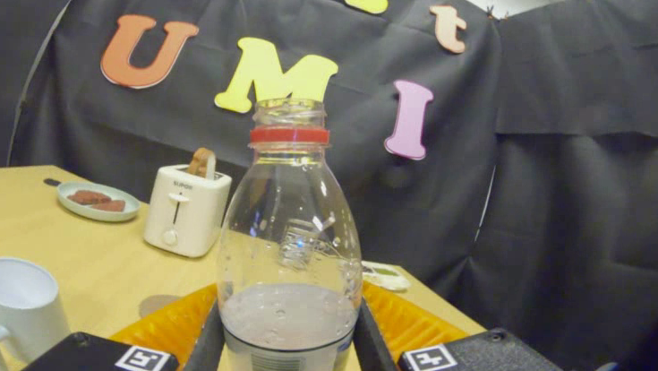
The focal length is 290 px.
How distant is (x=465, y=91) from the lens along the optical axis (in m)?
1.022

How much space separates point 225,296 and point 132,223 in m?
0.496

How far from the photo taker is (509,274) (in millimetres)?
854

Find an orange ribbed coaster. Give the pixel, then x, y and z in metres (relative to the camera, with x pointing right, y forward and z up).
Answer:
[166,326], at (-0.060, 0.090, -0.065)

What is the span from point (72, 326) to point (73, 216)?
0.325 metres

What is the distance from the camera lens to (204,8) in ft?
2.463

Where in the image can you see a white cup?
[19, 305]

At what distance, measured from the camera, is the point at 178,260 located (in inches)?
16.27

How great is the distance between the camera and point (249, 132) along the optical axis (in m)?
0.806

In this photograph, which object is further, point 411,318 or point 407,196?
point 407,196

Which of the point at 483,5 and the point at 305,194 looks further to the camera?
the point at 483,5

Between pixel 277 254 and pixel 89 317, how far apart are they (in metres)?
0.275

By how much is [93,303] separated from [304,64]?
0.885 m

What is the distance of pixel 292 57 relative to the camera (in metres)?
0.842

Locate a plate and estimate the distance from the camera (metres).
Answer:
(98, 200), 0.486 metres

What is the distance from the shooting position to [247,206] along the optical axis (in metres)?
0.108

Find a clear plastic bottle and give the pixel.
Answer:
(286, 238)

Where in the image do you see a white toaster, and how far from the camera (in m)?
[184,210], 0.436 m

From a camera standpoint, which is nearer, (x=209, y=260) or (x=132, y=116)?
(x=209, y=260)

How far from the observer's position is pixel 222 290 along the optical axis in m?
0.106

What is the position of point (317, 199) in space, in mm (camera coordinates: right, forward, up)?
(-4, 109, -6)

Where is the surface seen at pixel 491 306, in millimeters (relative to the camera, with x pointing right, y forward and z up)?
(608, 861, -502)
